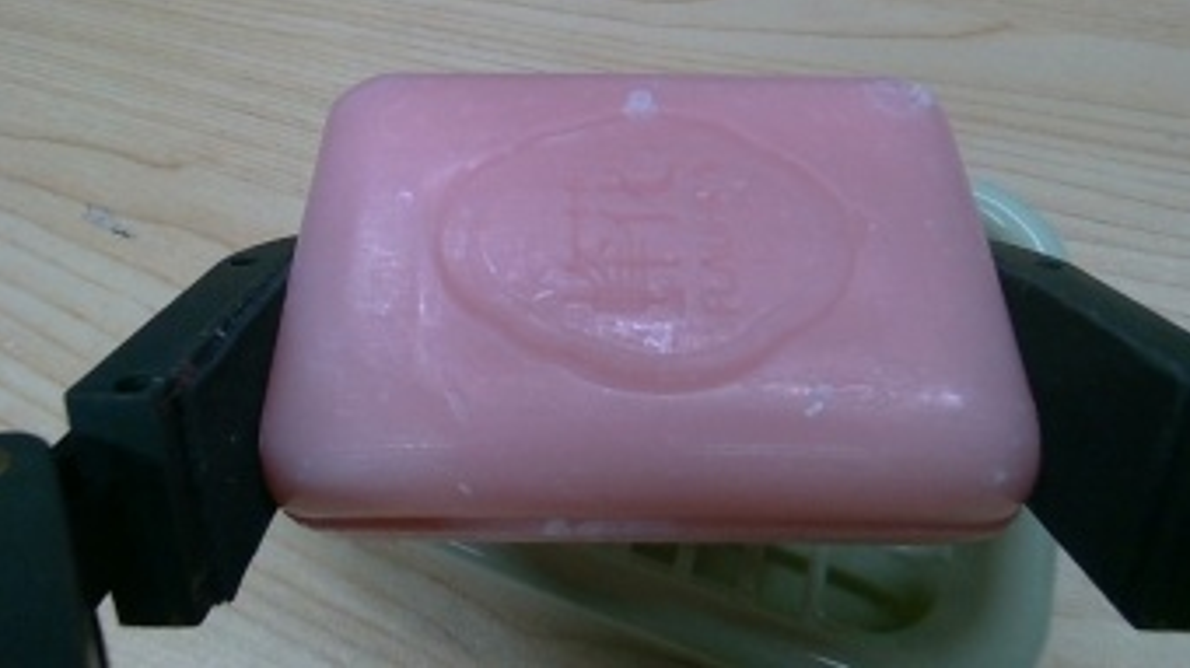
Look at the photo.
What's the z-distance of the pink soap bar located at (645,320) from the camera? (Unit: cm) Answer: The pink soap bar located at (645,320) sits about 7.6 centimeters away.
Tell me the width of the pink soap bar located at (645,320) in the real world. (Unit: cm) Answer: I'd estimate 5.0 centimeters.
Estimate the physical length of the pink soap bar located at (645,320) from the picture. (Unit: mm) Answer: I make the pink soap bar located at (645,320) about 74 millimeters.
